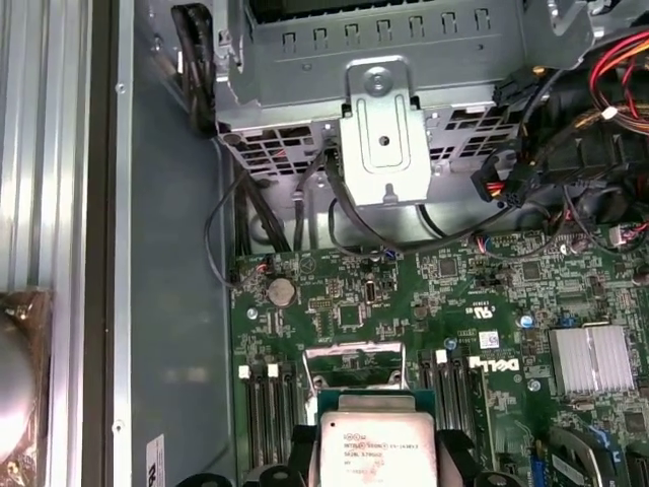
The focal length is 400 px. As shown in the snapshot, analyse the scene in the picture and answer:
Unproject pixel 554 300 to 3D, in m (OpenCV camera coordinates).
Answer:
(0.162, 0.037, 0.282)

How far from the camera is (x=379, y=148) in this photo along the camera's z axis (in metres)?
0.224

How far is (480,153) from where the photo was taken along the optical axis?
0.303 meters

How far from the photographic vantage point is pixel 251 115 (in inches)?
9.36

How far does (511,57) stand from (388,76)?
70 millimetres

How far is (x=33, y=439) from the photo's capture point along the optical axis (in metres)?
0.318

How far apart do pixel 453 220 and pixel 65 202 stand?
1.096 ft

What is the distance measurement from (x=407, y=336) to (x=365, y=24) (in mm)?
205

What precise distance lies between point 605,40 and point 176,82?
23.4 centimetres

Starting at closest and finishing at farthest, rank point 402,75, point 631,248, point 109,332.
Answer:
point 109,332 → point 402,75 → point 631,248

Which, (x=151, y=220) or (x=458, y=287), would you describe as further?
(x=458, y=287)

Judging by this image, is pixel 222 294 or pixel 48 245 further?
pixel 48 245

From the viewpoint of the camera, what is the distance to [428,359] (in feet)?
0.877

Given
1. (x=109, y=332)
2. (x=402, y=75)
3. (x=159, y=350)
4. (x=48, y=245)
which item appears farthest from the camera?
(x=48, y=245)

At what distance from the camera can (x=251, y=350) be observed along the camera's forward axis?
0.972 feet

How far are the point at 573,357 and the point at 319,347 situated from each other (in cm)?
17.2

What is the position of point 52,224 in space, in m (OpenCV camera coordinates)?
(-0.241, -0.022, 0.351)

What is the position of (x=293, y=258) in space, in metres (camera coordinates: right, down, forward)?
(-0.023, 0.007, 0.304)

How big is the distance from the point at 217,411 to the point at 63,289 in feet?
0.611

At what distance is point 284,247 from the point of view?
1.039 ft

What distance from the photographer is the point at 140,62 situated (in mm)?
187

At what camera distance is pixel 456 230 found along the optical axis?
308 mm

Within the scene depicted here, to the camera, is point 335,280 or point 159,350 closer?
point 159,350
